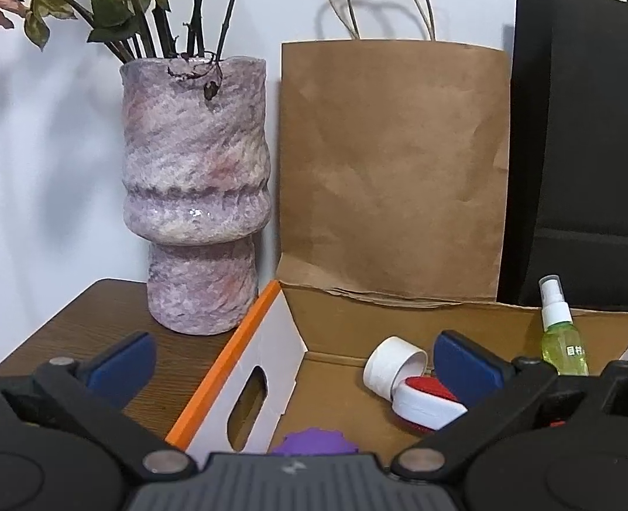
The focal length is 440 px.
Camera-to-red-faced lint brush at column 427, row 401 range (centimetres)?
26.5
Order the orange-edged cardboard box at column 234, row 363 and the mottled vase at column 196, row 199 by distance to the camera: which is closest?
orange-edged cardboard box
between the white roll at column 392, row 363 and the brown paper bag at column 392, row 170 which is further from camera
brown paper bag
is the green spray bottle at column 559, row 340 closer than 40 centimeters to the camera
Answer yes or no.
yes
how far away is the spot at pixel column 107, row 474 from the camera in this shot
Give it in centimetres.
5.3
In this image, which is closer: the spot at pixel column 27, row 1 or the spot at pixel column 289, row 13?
spot at pixel column 27, row 1
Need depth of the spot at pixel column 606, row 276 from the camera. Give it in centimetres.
31.8
